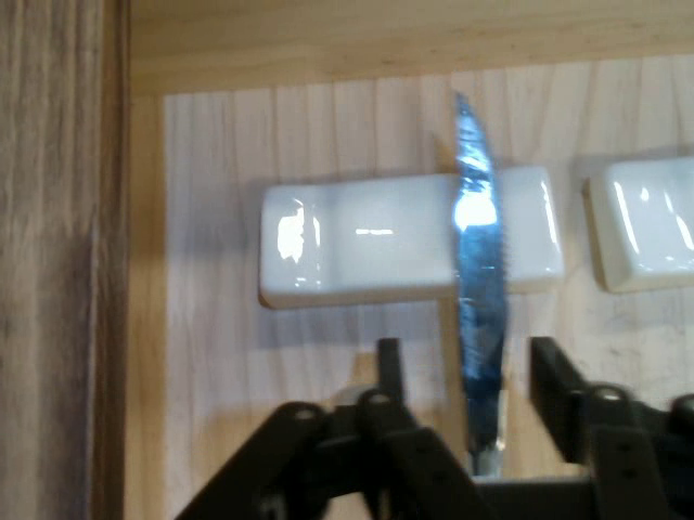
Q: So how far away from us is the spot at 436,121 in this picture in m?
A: Around 0.258 meters
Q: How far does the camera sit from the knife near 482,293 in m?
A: Around 0.224 meters
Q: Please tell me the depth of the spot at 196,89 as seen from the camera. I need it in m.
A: Around 0.263 meters
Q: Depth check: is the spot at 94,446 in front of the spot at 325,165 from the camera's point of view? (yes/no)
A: Yes
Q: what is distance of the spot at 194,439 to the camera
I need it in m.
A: Around 0.239 meters
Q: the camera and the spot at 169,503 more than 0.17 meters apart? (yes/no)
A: Yes
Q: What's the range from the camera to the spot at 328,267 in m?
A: Around 0.228 meters
